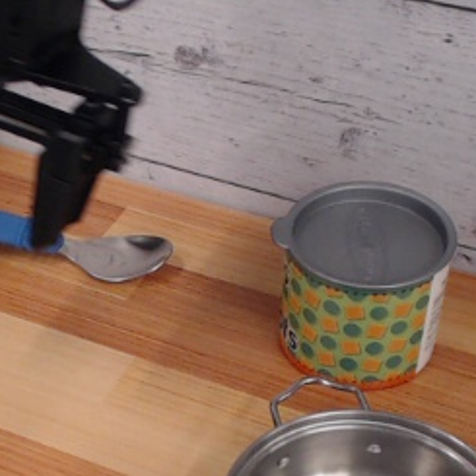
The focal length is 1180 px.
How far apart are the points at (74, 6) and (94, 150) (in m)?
0.05
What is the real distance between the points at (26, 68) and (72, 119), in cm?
2.3
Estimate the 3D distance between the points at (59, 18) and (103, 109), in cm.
3.4
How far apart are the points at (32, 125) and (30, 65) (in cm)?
2.4
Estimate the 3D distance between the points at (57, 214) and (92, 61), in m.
0.05
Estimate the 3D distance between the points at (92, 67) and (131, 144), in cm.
2.9
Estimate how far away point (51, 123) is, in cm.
40.5
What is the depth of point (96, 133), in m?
0.40
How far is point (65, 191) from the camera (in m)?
0.41
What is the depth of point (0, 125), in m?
0.41
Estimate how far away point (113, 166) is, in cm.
40.6
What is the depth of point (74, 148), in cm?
39.6
